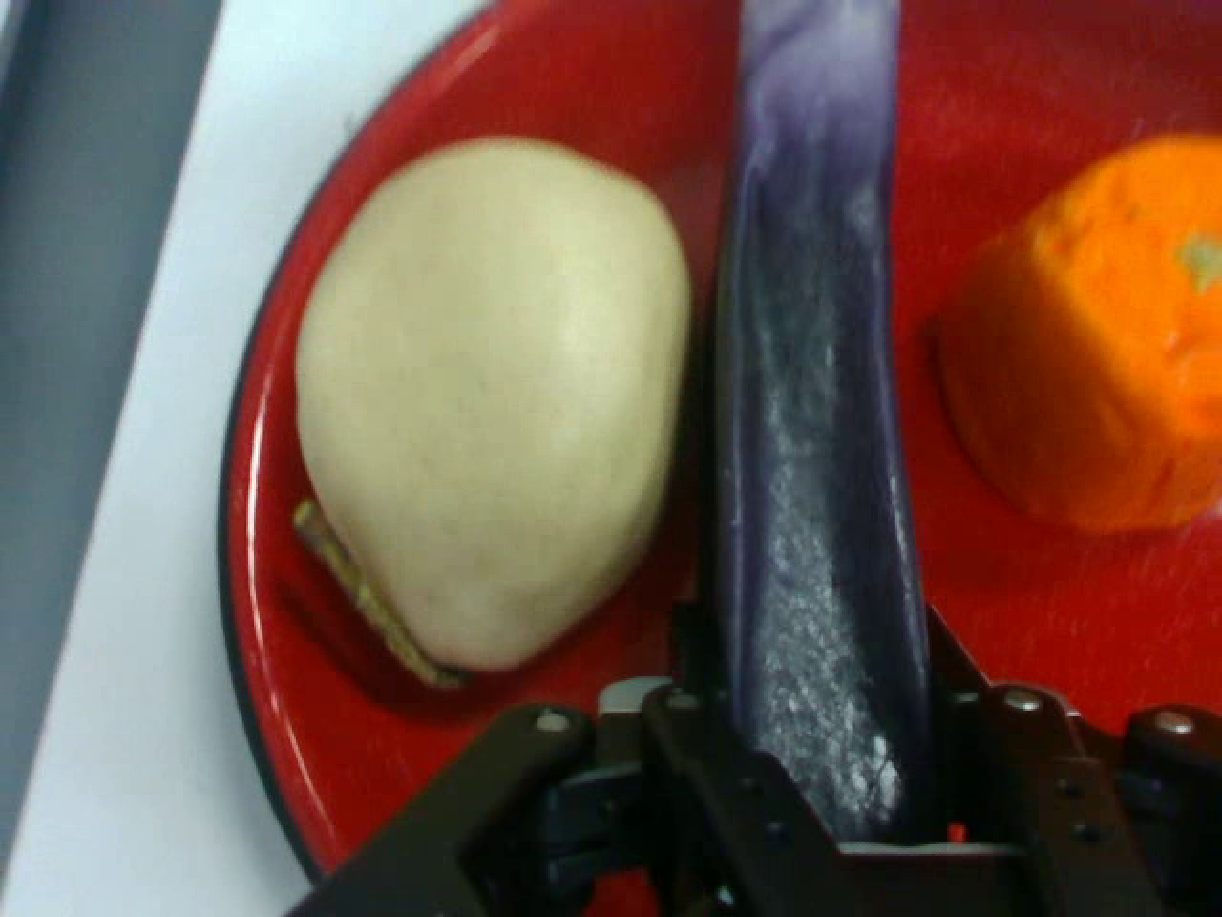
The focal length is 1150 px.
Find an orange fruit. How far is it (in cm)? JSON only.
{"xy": [1098, 362], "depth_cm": 19.1}
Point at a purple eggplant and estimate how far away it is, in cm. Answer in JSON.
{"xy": [816, 554], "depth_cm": 16.1}
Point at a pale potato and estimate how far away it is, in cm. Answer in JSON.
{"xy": [487, 394], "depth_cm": 19.2}
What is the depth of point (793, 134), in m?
0.180
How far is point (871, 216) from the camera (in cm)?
17.8
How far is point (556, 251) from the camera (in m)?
0.196
